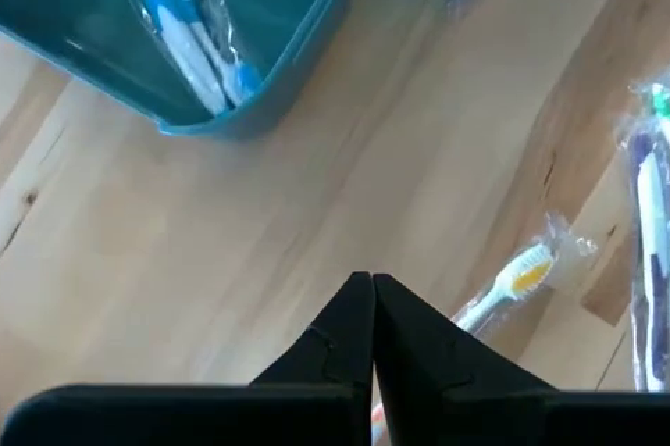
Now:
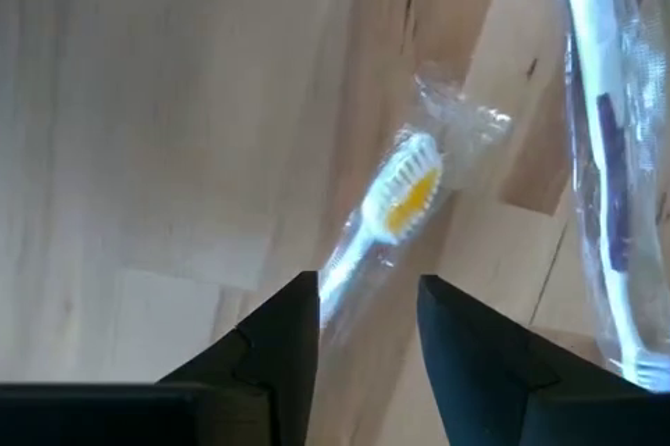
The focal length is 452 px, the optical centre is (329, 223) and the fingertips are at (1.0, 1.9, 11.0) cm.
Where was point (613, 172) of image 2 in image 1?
[658, 303]
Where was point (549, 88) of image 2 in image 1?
[621, 246]
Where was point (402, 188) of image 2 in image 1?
[527, 267]
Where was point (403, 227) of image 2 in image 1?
[522, 291]
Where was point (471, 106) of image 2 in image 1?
[574, 237]
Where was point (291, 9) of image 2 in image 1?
[485, 164]
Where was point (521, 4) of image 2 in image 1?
[609, 194]
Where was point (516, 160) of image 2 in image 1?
[595, 282]
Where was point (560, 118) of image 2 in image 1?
[626, 266]
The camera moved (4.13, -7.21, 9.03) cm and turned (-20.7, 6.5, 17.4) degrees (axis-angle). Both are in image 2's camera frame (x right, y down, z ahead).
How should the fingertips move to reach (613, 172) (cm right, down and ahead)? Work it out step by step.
Same point in image 1: (658, 303)
Lens distortion: small
Corrected for the turn = (658, 303) rotated by (20.7, -6.5, -17.4) degrees = (581, 48)
Parallax in y = 48 - 172 = -124 px
Pixels from centre = 48 - 223 = -175 px
Depth = (focal length * move down - pixels from centre * move ahead) / parallax = (452 * (-7.21) - (-175) * 9.03) / (-124) = (-3258.92 - (-1580.25)) / (-124) = -1678.67 / (-124) = 13.5 cm
Right of the camera = (x - centre x) * depth / focal length = (613 - 329) * 13.5 / 452 = 8.5 cm
Down from the camera = (y - centre y) * depth / focal length = (172 - 223) * 13.5 / 452 = -1.5 cm
From the fingertips = (right, down, depth) - fingertips = (8.5, -1.5, 13.5) - (1.0, 1.9, 11.0) = (7.5, -3.4, 2.5) cm
Between the fingers? no
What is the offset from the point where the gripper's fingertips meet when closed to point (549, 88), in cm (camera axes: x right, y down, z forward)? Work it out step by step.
Same point in image 1: (621, 246)
Lens distortion: small
Corrected for the turn = (621, 246) rotated by (20.7, -6.5, -17.4) degrees = (542, -1)
Parallax in y = -1 - 88 = -89 px
Pixels from centre = -1 - 223 = -224 px
Depth = (focal length * move down - pixels from centre * move ahead) / parallax = (452 * (-7.21) - (-224) * 9.03) / (-89) = (-3258.92 - (-2022.72)) / (-89) = -1236.2 / (-89) = 13.9 cm
Right of the camera = (x - centre x) * depth / focal length = (549 - 329) * 13.9 / 452 = 6.8 cm
Down from the camera = (y - centre y) * depth / focal length = (88 - 223) * 13.9 / 452 = -4.2 cm
From the fingertips = (right, down, depth) - fingertips = (6.8, -4.2, 13.9) - (1.0, 1.9, 11.0) = (5.8, -6.1, 2.9) cm
Between the fingers? no
